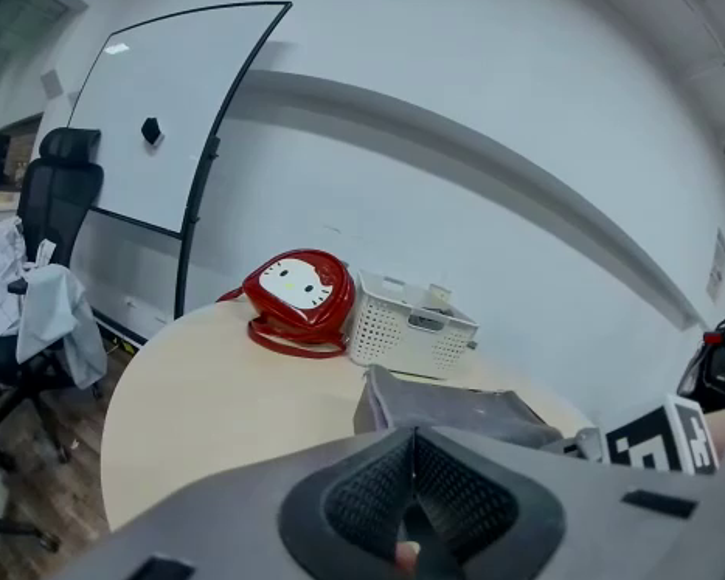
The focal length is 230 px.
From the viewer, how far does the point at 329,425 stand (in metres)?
0.267

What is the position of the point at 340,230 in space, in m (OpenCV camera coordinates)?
(-0.086, -0.230, 0.905)

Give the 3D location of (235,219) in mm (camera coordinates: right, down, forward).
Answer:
(-531, -293, 934)

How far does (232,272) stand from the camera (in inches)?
38.29

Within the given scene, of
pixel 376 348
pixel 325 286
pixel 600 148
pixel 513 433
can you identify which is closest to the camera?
pixel 513 433

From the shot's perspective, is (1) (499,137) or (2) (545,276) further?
(2) (545,276)

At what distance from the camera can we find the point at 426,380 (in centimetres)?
44.2

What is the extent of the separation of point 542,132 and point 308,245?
1005 millimetres

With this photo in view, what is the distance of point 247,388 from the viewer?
291 mm

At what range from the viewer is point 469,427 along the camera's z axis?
0.198 metres

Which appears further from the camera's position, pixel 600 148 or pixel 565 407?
pixel 600 148

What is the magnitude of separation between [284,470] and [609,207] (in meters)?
1.263

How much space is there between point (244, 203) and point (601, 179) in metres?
1.481

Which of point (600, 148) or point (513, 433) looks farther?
point (600, 148)

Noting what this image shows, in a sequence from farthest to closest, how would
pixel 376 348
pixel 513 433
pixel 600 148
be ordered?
pixel 600 148 → pixel 376 348 → pixel 513 433

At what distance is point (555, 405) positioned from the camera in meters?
0.445

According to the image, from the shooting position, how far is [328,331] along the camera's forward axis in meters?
0.441

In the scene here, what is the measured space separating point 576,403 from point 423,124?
66.14 inches

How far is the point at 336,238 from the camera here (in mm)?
912

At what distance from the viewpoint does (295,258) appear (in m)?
0.498

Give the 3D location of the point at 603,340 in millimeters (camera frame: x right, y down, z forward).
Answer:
(1302, 261, 852)

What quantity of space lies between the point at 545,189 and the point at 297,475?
1.148 metres

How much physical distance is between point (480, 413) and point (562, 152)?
3.299 ft
